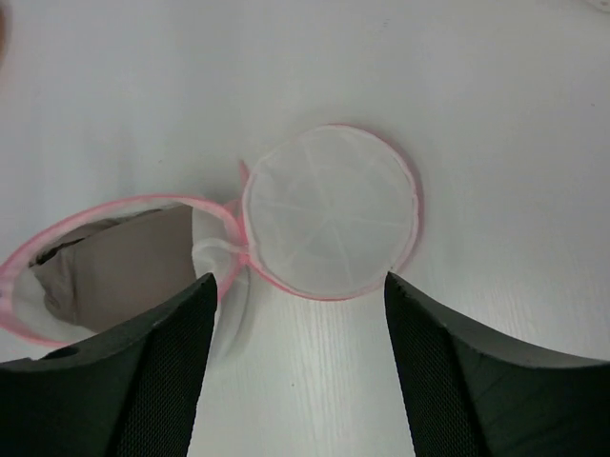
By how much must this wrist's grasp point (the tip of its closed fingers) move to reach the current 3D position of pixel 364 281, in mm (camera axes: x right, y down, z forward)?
(56, 25, 182)

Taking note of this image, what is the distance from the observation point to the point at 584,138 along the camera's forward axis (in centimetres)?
28.0

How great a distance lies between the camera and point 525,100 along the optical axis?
29.7 cm

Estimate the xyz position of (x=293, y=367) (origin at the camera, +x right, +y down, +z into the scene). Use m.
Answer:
(-0.010, 0.130, 0.348)

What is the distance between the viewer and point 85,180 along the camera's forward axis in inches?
18.61

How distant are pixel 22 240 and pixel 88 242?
10.43 inches

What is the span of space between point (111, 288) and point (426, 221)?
11.11 inches

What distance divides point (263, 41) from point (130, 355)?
0.391 m

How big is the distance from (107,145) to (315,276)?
0.320 m

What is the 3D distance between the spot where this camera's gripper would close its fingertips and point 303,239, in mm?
207

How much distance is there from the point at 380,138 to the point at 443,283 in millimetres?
138

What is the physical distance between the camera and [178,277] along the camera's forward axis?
338 mm

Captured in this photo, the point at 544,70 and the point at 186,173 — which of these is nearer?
the point at 544,70

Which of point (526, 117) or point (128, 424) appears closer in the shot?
point (128, 424)

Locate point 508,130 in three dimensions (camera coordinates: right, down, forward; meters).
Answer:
(0.166, -0.080, 0.299)

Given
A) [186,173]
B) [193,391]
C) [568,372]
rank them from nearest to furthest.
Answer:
[568,372]
[193,391]
[186,173]

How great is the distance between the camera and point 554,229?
0.925ft

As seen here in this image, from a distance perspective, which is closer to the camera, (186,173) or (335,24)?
(335,24)

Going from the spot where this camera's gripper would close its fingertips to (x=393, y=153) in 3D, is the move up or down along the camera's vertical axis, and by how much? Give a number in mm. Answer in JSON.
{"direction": "up", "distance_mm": 88}

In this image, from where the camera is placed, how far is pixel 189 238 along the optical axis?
1.141 ft

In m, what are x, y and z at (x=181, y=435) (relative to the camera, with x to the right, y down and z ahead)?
(-0.035, 0.059, 0.105)

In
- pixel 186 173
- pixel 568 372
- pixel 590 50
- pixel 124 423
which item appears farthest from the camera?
pixel 186 173

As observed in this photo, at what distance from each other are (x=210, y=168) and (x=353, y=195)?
0.162m

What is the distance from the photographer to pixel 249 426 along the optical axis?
1.177ft

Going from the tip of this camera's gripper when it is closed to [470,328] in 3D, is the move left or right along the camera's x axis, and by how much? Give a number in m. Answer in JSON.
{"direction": "right", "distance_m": 0.043}

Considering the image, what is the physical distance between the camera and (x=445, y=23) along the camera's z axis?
1.068ft

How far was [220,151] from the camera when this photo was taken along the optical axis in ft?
1.312
